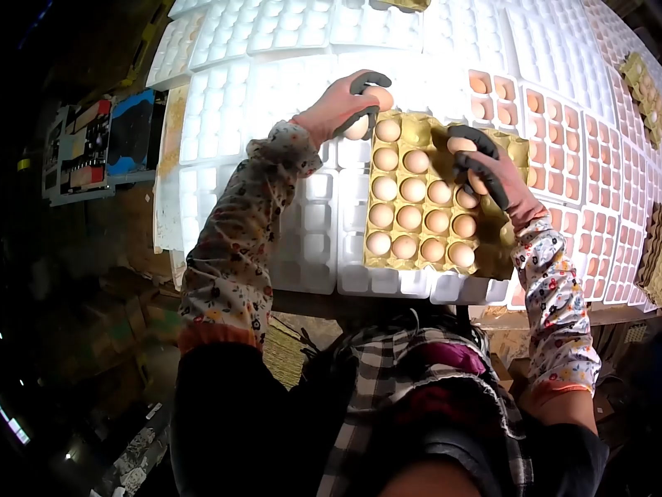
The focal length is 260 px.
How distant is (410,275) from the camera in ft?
1.77

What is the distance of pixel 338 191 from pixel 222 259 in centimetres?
27.6

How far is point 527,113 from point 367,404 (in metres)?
0.58

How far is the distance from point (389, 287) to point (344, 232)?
14.5 centimetres

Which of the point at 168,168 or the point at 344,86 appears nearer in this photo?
the point at 344,86

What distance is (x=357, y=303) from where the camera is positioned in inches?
25.12

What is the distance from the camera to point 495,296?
18.75 inches

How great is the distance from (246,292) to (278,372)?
40.52 inches

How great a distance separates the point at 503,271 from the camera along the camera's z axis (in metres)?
0.41

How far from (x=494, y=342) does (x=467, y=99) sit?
1.56 meters

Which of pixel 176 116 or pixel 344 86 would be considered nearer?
pixel 344 86

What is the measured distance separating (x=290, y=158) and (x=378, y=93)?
0.546 ft

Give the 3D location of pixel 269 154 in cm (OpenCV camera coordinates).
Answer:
(-6.8, -10.1, 25.8)

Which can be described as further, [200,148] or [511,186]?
[200,148]

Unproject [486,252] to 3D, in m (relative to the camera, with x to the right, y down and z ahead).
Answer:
(0.275, 0.007, 0.390)

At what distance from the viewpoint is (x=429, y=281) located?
0.47 metres

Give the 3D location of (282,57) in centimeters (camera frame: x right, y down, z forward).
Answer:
(-11.0, -39.3, 40.9)

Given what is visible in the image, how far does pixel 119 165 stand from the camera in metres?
0.66

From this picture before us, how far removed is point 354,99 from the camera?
26.7cm

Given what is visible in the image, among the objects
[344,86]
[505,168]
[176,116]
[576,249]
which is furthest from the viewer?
[176,116]

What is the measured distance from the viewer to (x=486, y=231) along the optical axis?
0.38 meters

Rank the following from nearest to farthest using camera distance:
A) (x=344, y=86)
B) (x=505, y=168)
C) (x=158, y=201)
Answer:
(x=505, y=168) → (x=344, y=86) → (x=158, y=201)

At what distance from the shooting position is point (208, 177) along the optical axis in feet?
1.61
